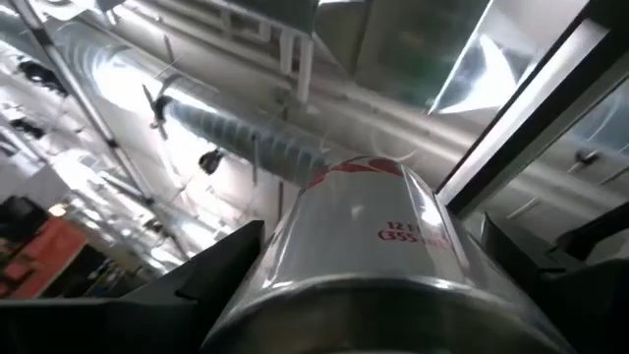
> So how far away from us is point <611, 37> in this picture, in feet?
That's 2.7 feet.
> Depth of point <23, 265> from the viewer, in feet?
Its depth is about 14.7 feet.
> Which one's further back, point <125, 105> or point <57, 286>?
My answer is point <57, 286>.
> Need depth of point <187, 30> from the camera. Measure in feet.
Looks like 7.9 feet.
